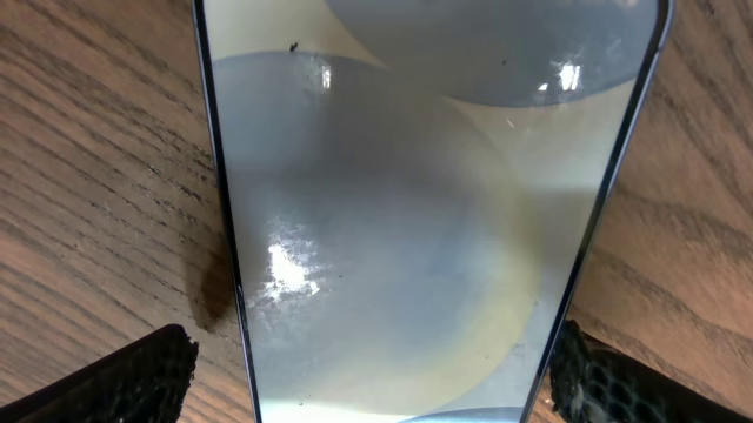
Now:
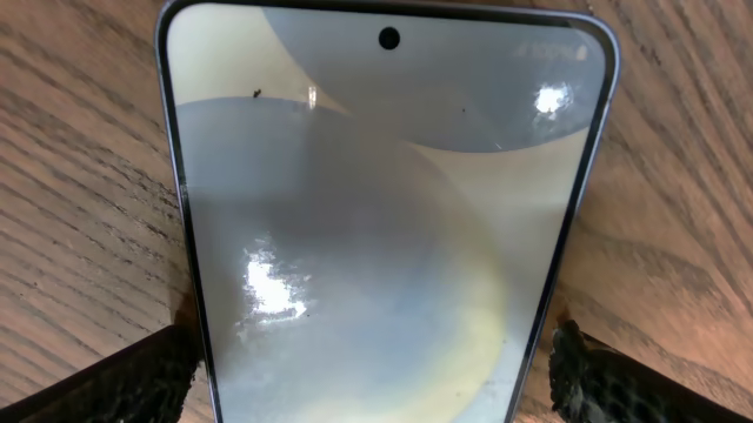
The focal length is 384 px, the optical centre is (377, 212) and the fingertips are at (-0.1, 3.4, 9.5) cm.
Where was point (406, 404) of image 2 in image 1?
[435, 364]
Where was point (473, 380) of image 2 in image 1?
[502, 342]
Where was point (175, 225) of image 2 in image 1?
[209, 187]
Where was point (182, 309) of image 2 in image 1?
[214, 272]
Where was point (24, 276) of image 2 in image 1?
[64, 238]
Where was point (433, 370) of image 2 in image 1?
[463, 331]
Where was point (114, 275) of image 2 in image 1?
[150, 238]
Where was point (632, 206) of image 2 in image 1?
[673, 167]
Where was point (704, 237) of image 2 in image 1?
[748, 200]
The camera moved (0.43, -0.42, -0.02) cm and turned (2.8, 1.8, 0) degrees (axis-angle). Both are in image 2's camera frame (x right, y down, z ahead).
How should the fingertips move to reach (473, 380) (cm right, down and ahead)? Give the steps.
Match in image 1: (502, 342)
Lens distortion: small
Without the rotation = (502, 342) rotated by (-2.8, -1.8, 0) degrees = (491, 362)
Disparity in x = 491 − 473 = 18 px
Pixels from centre = 491 − 377 = 114 px
Depth = (focal length × move right − pixels from centre × move ahead) / disparity = (384 × 0.43 − 114 × (-0.02)) / 18 = (165.12 − (-2.28)) / 18 = 167.4 / 18 = 9.3 cm
Right of the camera = (x − centre x) × depth / focal length = (473 − 377) × 9.3 / 384 = 2.3 cm
Down from the camera = (y − centre y) × depth / focal length = (380 − 212) × 9.3 / 384 = 4.1 cm
From the fingertips = (right, down, depth) − fingertips = (2.3, 4.1, 9.3) − (-0.1, 3.4, 9.5) = (2.4, 0.7, -0.2) cm
Would the fingertips close on that exact spot? maybe
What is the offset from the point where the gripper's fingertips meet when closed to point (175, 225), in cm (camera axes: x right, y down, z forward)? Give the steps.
Match in image 1: (209, 187)
Lens distortion: small
Without the rotation = (209, 187) rotated by (-2.8, -1.8, 0) degrees = (195, 206)
Disparity in x = 195 − 175 = 20 px
Pixels from centre = 195 − 377 = -182 px
Depth = (focal length × move right − pixels from centre × move ahead) / disparity = (384 × 0.43 − (-182) × (-0.02)) / 20 = (165.12 − 3.64) / 20 = 161.48 / 20 = 8.1 cm
Right of the camera = (x − centre x) × depth / focal length = (175 − 377) × 8.1 / 384 = -4.3 cm
Down from the camera = (y − centre y) × depth / focal length = (225 − 212) × 8.1 / 384 = 0.3 cm
From the fingertips = (right, down, depth) − fingertips = (-4.3, 0.3, 8.1) − (-0.1, 3.4, 9.5) = (-4.2, -3.1, -1.4) cm
Would the fingertips close on that exact spot? no
